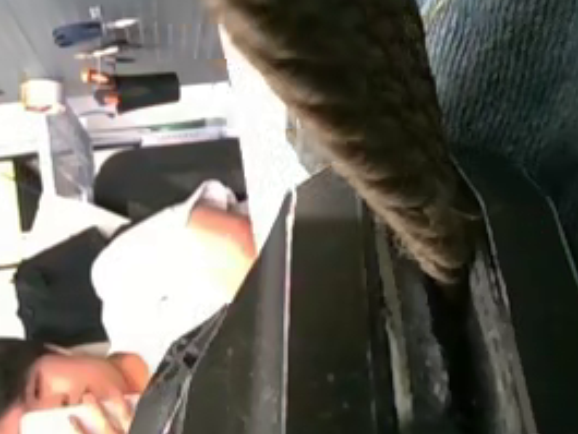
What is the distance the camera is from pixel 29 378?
1.034m

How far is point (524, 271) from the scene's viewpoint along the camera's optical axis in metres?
0.067

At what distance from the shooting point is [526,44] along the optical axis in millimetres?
96

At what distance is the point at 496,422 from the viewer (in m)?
0.061

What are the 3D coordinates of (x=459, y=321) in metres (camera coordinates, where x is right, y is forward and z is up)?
(0.014, 0.070, -0.009)

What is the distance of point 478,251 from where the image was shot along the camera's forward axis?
0.232 feet

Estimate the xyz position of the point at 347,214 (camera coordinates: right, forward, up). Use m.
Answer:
(0.005, 0.071, 0.000)

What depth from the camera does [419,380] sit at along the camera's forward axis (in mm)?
62

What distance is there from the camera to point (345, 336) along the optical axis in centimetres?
6.2

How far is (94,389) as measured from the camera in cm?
103.1

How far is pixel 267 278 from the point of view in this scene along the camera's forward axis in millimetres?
68
